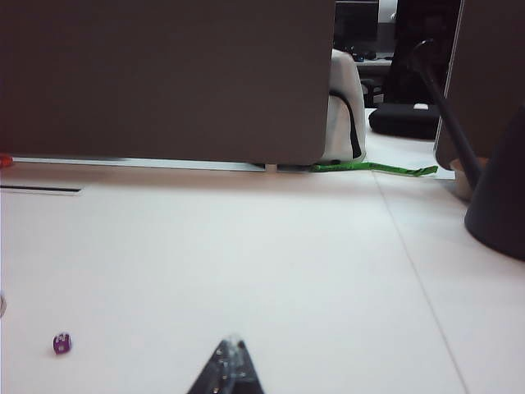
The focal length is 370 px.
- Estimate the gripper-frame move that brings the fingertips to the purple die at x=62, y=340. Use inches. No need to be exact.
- Left by 7 in, down by 7 in, forward by 6 in
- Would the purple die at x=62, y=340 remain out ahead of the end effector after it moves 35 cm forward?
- No
